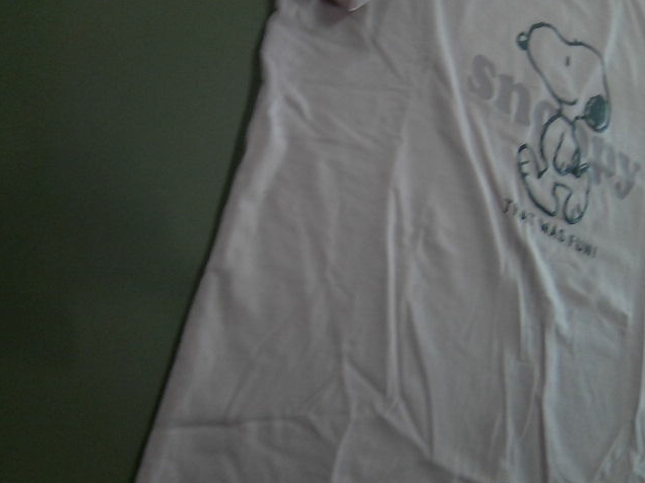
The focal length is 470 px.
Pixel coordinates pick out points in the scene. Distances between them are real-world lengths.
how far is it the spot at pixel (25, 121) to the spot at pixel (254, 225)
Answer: 4.5 in
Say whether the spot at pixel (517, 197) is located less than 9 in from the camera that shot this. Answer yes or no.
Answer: No
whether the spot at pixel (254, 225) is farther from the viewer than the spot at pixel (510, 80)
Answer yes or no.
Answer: No
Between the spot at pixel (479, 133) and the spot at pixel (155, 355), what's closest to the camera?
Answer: The spot at pixel (155, 355)
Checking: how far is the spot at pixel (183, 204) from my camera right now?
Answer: 9.4 in
